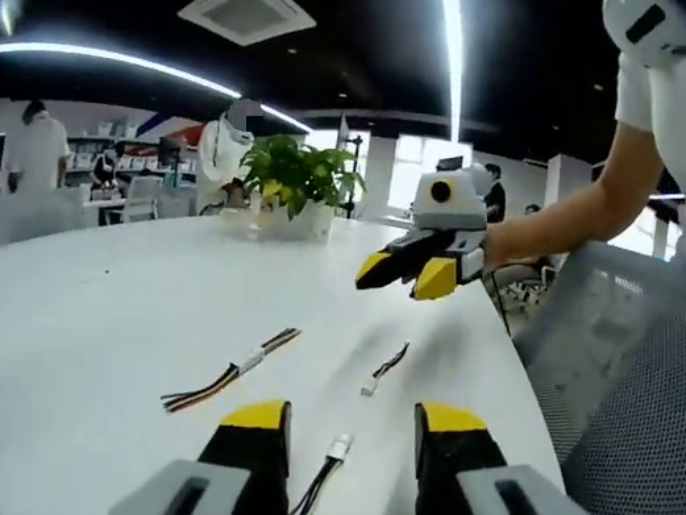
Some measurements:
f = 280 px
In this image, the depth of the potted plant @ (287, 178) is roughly 75 cm.
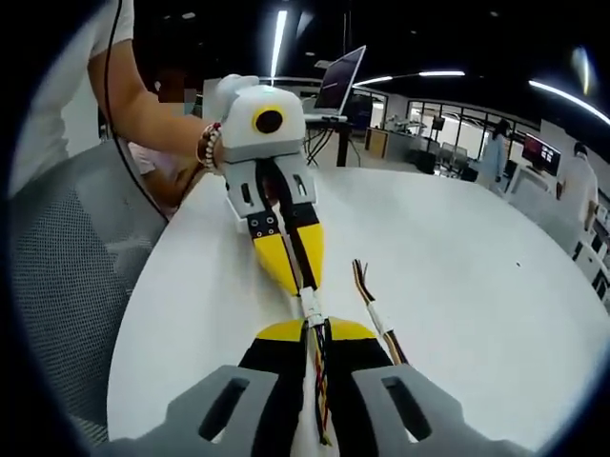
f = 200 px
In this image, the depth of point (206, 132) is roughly 21 cm.
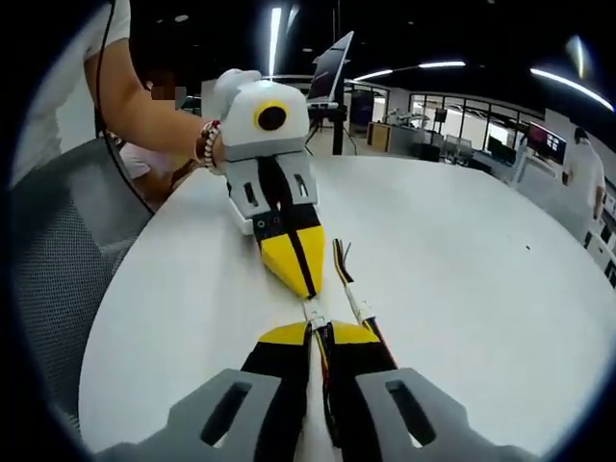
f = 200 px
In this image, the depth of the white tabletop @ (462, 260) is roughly 19 cm.
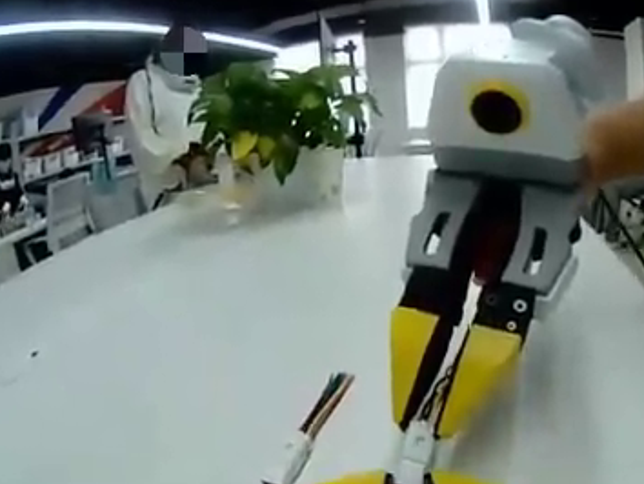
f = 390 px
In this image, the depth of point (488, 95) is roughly 15 cm.
